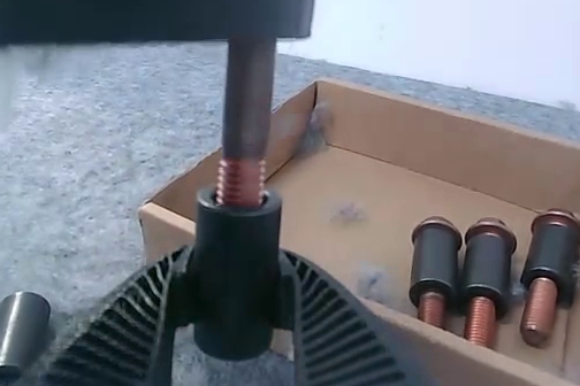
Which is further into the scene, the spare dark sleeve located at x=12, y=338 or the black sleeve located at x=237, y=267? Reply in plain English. Of the spare dark sleeve located at x=12, y=338 and the black sleeve located at x=237, y=267, the one sitting further away is the spare dark sleeve.
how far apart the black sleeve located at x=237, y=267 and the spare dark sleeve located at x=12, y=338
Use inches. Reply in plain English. The real-world distance between the black sleeve located at x=237, y=267 and the spare dark sleeve located at x=12, y=338 is approximately 5 in.
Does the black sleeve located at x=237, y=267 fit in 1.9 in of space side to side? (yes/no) Yes.
